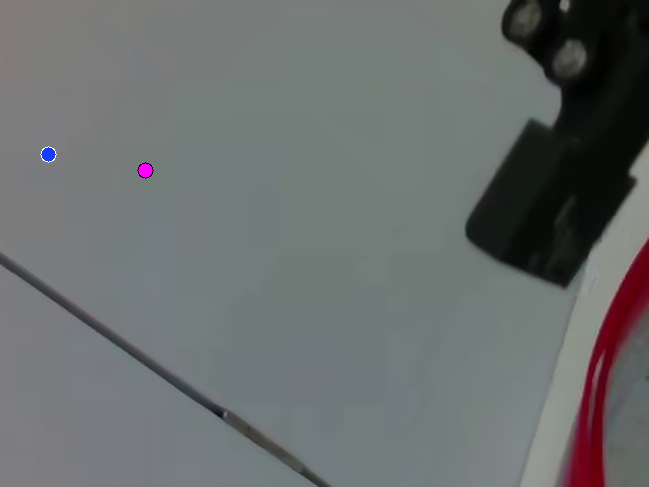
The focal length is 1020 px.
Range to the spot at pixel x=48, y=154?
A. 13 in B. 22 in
A

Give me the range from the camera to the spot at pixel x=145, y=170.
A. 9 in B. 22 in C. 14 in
C

